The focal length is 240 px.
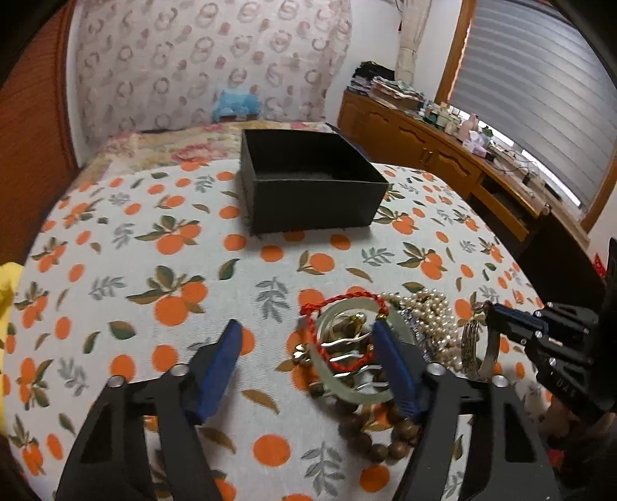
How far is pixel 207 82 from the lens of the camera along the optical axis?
4.440 ft

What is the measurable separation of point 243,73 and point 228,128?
33.72 inches

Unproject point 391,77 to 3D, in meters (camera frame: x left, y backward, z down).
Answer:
(-0.733, -1.531, -1.633)

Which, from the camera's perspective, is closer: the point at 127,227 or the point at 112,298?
the point at 112,298

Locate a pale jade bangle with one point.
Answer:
(325,370)

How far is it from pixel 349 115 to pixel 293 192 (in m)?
2.187

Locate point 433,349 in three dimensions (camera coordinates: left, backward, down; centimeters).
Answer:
(-9.3, -15.1, 6.5)

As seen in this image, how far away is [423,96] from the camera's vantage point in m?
1.346

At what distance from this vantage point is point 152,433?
0.090 meters

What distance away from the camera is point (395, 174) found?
1.195 ft

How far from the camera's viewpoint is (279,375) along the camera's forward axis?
5.35 inches

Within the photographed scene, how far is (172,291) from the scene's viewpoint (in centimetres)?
15.7

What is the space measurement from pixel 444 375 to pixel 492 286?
0.249m

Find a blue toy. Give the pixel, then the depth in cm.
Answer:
(238,103), 155.5 cm

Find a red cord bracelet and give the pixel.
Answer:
(349,296)

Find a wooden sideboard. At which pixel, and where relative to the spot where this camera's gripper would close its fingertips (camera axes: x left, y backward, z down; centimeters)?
(444,153), offset (-82.9, -103.1, -69.6)

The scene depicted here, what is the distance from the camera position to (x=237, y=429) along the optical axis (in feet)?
0.354

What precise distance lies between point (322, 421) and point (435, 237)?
249 mm

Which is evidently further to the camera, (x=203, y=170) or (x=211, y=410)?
(x=203, y=170)

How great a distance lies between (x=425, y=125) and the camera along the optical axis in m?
1.276

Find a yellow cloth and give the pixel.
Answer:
[7, 293]

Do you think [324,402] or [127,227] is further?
[127,227]
